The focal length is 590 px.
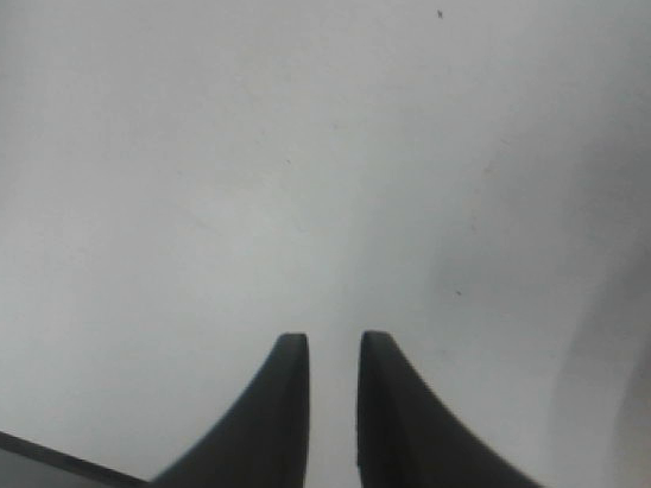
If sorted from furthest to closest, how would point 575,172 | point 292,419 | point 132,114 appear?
point 132,114 > point 575,172 > point 292,419

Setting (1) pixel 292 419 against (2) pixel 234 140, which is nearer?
(1) pixel 292 419

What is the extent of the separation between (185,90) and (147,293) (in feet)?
0.271

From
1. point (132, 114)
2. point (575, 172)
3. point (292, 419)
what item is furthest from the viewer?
point (132, 114)

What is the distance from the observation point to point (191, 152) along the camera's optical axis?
0.233 metres

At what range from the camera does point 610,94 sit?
0.676ft

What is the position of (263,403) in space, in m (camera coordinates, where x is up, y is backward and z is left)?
(-0.024, -0.090, 0.009)

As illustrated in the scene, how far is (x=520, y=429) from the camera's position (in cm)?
22.4

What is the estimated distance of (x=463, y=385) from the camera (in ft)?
0.741

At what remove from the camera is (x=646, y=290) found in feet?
0.694

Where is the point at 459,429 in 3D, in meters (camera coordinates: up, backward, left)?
(-0.026, -0.086, -0.019)

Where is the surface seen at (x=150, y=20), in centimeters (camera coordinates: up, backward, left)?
(8.7, -22.9, 6.8)

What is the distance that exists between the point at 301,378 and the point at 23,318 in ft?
0.636

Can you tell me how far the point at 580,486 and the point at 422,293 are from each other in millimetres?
91

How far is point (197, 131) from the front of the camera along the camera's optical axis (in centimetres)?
23.1

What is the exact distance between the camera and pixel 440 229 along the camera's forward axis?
0.221 m

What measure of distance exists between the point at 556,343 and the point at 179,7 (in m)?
0.189

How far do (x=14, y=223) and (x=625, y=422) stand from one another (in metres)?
0.249

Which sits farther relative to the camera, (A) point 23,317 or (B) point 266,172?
(A) point 23,317

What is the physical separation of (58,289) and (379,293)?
0.434 ft

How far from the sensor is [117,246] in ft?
0.794

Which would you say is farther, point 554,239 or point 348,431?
point 348,431

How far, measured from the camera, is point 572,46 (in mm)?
206
